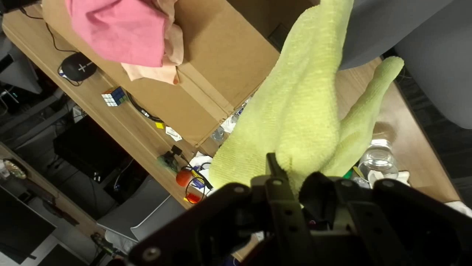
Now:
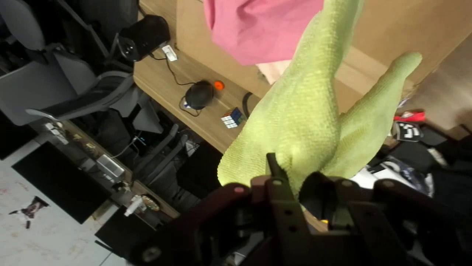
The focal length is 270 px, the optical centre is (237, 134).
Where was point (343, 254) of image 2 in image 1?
on the gripper
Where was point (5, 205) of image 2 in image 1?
out of view
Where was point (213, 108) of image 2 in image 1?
[96, 82]
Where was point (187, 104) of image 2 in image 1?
[63, 73]
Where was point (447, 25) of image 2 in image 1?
[251, 75]
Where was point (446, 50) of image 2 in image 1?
[251, 92]
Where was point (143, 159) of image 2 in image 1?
[14, 117]
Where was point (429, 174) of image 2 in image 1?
hidden
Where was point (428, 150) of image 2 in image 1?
hidden
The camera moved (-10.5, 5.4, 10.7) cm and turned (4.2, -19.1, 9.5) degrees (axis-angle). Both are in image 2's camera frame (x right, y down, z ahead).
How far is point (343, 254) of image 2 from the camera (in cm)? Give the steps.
Match in image 1: it moves with the camera, so can't triangulate
Depth ≈ 8.6 cm
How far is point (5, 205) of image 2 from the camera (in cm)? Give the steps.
Match in image 1: out of view, so can't triangulate
Depth ≈ 264.0 cm
